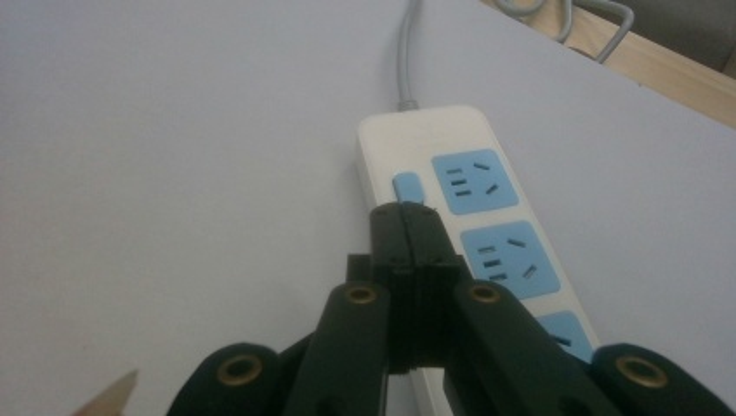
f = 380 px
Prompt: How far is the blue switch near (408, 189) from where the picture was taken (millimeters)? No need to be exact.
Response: 172

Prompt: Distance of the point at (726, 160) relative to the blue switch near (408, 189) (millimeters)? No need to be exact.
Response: 215

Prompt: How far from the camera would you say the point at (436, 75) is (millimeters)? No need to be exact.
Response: 258

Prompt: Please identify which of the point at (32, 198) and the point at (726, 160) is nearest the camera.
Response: point at (32, 198)

